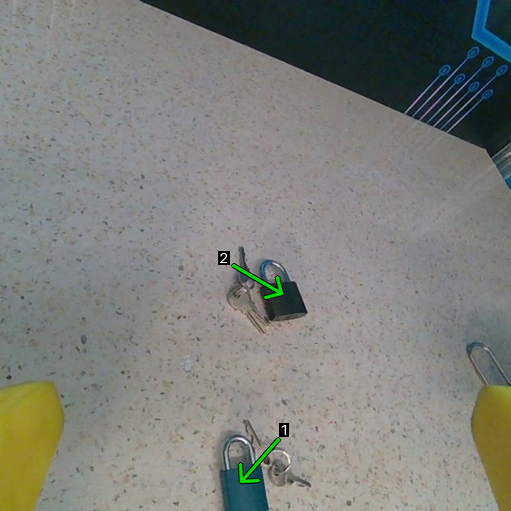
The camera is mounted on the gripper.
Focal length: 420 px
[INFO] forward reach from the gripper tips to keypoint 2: 20.3cm
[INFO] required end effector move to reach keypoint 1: 1.3cm to the left, 14.5cm down, 8.0cm forward
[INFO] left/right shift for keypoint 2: 1.2cm to the right
